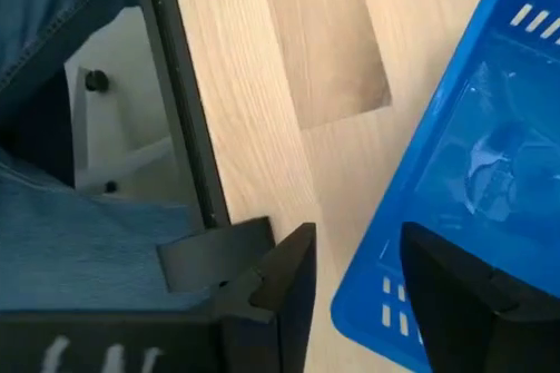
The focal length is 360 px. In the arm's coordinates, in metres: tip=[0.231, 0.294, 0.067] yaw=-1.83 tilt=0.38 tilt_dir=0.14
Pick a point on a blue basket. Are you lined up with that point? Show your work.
Blue basket: at (536, 176)
Where the gripper would land: (367, 210)
Error right in the picture ≈ 0.078 m
Error up in the picture ≈ 0.017 m
Picture right, in the arm's axes = (cos(yaw), sin(yaw)) = (cos(-1.83), sin(-1.83)) = (-0.256, -0.967)
Picture up, in the arm's axes = (-sin(yaw), cos(yaw)) = (0.967, -0.256)
Move = error right × picture right + error up × picture up = 0.078 × (-0.256, -0.967) + 0.017 × (0.967, -0.256) = (-0.004, -0.080) m
Target = tip + move = (0.231, 0.294) + (-0.004, -0.080) = (0.227, 0.214) m
Length of the move = √((-0.004)² + (-0.080)²) = 0.080 m
Lined up (within 0.02 m)? 0.080 ≥ 0.02, so no
